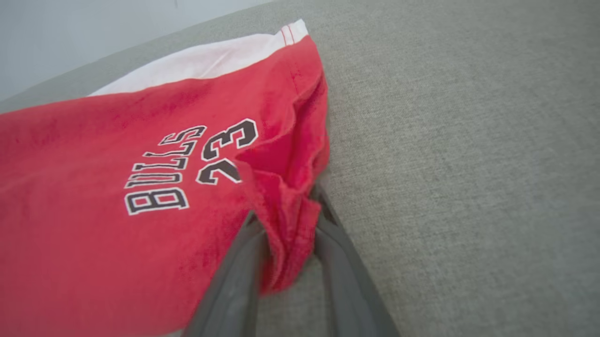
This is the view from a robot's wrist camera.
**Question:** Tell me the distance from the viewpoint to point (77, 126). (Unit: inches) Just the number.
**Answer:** 5.1

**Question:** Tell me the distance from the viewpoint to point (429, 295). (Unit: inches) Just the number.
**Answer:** 3.2

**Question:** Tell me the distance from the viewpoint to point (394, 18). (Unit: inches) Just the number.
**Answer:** 7.1

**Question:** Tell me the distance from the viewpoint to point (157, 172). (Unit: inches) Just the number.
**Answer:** 4.5

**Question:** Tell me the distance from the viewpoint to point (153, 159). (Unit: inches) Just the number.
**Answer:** 4.7

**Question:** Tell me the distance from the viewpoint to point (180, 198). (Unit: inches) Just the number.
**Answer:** 4.0

